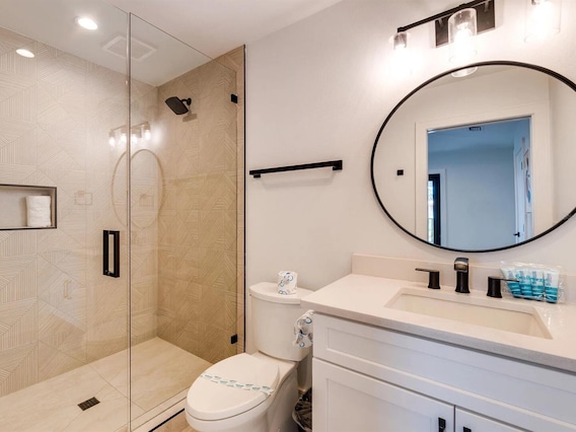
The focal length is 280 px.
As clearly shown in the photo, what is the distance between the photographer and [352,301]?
106 cm

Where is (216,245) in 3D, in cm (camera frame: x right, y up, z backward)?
(-54, -22, -204)

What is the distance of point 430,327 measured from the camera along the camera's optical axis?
849 millimetres

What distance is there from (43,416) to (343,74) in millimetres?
2606

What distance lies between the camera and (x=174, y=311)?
2.14m

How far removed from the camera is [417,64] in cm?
138

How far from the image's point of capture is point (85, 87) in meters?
1.98

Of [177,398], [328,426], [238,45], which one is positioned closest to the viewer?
[328,426]

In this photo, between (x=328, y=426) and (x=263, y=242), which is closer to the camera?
(x=328, y=426)

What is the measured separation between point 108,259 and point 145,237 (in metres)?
0.33

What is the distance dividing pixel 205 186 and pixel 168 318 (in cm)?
108

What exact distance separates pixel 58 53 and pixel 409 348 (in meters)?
2.65

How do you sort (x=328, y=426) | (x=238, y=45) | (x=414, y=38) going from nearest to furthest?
(x=328, y=426) → (x=414, y=38) → (x=238, y=45)

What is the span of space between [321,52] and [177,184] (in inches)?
52.1

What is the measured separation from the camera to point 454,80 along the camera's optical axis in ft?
4.24

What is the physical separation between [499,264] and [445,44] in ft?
3.33

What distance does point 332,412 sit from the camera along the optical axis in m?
1.04

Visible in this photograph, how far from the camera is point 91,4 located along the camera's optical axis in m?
1.61

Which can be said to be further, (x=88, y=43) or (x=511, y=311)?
(x=88, y=43)

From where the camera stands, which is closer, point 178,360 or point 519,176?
point 519,176

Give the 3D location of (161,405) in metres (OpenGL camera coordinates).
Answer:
(-0.76, -1.14, -1.64)

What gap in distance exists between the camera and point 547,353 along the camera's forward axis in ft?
2.31

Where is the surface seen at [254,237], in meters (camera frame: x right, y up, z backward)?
(-0.24, -0.15, -1.96)
